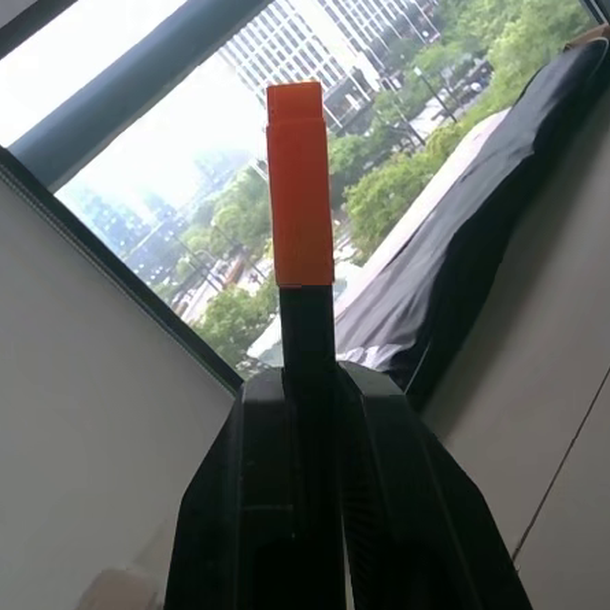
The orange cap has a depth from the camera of 0.082 m.
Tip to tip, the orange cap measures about 0.032 m.
